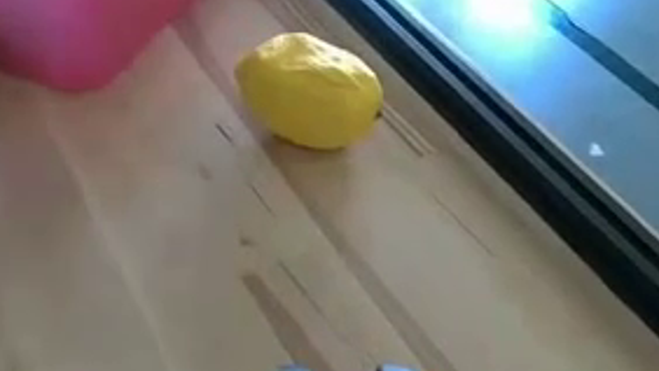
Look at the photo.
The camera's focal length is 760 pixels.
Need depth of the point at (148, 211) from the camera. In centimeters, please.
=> 33.5cm.
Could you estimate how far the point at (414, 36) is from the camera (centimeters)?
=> 43.1cm.
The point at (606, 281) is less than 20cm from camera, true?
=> No.
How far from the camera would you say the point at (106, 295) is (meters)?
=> 0.300m.
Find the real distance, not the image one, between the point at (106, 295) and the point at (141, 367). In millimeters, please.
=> 38mm.
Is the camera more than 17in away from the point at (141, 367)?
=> No.
